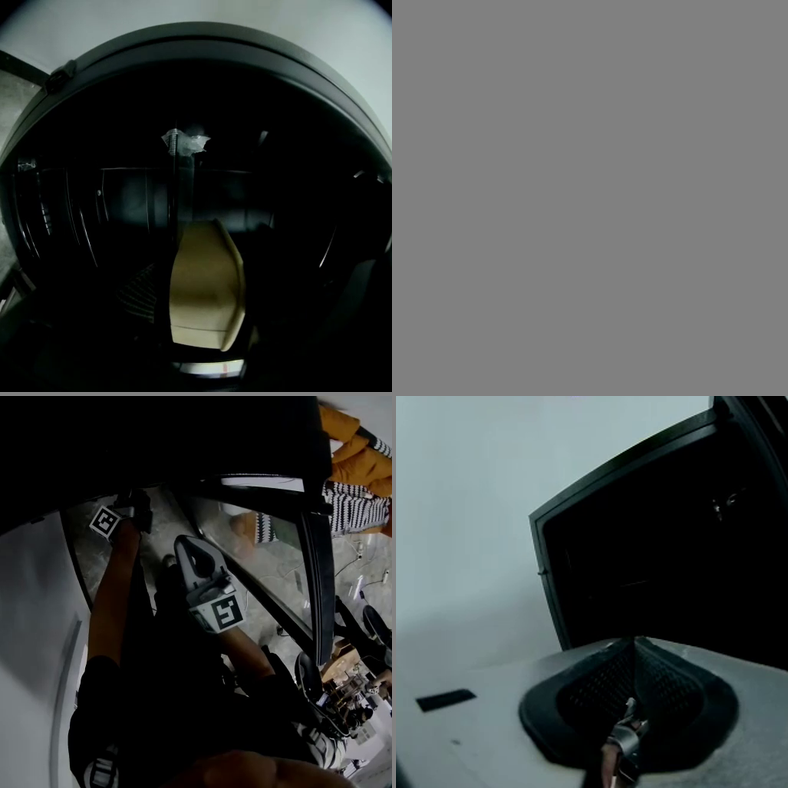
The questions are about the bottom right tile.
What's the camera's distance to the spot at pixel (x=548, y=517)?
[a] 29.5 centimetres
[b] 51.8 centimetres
a
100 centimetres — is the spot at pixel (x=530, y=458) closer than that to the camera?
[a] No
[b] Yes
b
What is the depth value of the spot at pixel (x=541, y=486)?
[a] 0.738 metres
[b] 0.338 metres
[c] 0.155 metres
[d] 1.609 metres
a
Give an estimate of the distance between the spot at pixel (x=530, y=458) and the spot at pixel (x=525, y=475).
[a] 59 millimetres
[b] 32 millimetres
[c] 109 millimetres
c
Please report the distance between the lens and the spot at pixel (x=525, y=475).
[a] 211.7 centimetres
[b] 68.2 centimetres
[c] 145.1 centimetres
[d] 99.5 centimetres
b
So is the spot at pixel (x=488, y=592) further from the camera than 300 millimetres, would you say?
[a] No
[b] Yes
b
